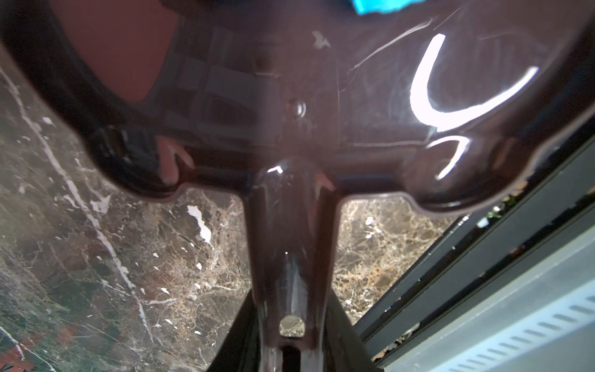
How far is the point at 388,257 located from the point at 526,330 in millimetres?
123

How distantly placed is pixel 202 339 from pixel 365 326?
17.4 centimetres

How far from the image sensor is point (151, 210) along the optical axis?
0.137 m

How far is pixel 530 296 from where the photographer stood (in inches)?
5.25

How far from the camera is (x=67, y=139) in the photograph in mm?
116

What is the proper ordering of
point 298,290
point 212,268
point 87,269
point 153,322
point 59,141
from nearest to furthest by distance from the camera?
point 298,290
point 59,141
point 212,268
point 87,269
point 153,322

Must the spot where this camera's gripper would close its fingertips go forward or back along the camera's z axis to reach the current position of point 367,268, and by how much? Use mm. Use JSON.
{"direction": "forward", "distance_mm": 47}

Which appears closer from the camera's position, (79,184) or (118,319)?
(79,184)

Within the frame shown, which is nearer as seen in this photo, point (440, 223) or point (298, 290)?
point (298, 290)

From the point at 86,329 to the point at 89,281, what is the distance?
0.387 feet

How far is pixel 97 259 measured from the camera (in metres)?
0.172

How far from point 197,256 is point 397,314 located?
0.527ft

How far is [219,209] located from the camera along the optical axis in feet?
0.423

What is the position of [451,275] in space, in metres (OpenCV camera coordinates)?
(0.104, 0.058, 0.136)

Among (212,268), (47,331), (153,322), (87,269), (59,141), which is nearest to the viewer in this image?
(59,141)

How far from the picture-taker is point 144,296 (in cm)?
19.4

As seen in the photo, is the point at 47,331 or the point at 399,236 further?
the point at 47,331

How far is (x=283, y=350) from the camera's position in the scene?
0.061 meters

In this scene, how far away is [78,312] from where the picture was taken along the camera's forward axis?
22.8 cm

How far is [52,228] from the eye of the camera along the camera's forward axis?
158mm

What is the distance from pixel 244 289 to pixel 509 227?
0.176 meters

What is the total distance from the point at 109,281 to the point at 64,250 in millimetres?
42

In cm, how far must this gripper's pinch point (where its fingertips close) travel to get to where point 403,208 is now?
7.5

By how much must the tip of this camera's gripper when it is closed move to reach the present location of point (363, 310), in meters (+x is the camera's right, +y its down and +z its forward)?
(0.059, 0.047, 0.073)

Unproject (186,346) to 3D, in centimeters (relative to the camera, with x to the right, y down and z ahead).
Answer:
(-12.2, 18.1, 24.2)

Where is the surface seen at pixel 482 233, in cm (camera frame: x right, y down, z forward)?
(10.8, 2.8, 11.8)

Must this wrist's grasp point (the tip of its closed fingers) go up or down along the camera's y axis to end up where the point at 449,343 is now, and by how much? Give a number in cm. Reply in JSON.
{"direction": "down", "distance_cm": 7.4}
